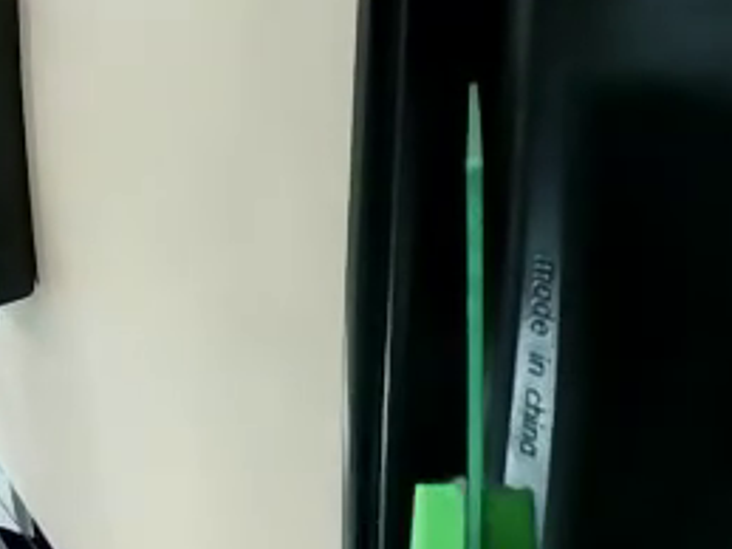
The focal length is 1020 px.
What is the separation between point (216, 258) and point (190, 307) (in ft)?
0.11

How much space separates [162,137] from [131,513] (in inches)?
8.08

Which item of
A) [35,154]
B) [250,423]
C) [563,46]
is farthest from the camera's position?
[35,154]

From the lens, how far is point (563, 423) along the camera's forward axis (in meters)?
0.20

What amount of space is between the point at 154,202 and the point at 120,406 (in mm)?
120

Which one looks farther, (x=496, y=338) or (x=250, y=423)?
(x=250, y=423)

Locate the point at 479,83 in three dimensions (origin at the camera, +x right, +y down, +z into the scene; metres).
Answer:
(0.021, -0.037, 0.190)

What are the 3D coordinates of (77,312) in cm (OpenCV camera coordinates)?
(-14.0, 1.8, 47.7)

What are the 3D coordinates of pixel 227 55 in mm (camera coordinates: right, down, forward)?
(-43, -66, 300)

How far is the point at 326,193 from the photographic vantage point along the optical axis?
0.26 m

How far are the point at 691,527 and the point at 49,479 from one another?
0.50m

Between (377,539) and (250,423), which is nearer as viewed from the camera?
(377,539)

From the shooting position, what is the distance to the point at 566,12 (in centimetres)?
18.0

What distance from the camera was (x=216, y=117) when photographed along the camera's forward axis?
31.2cm

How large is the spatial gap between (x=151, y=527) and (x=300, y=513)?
0.16 metres

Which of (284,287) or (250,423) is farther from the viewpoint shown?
(250,423)

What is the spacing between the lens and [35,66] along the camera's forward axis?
0.48 m

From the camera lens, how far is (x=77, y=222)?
0.45m

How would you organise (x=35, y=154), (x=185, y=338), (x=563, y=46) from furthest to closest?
(x=35, y=154) > (x=185, y=338) > (x=563, y=46)

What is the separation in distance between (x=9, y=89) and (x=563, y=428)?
15.61 inches

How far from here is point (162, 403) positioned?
39.7 centimetres

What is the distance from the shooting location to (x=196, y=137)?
32.8 centimetres

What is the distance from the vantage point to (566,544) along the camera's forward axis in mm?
204
